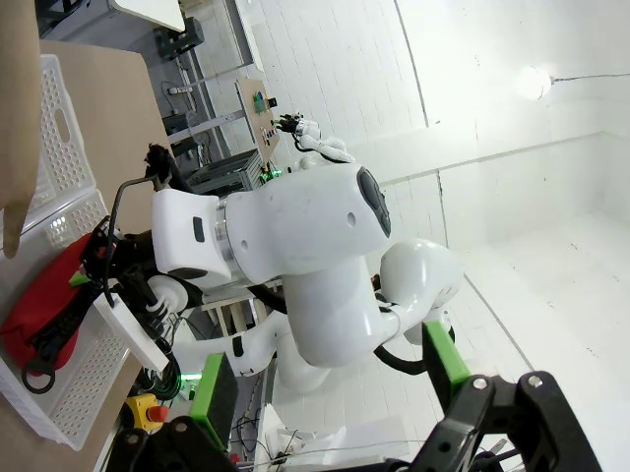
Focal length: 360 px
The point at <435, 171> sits 3.77 m from the camera.
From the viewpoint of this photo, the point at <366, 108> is 3.57 m away.
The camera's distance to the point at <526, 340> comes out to 2.59 m.
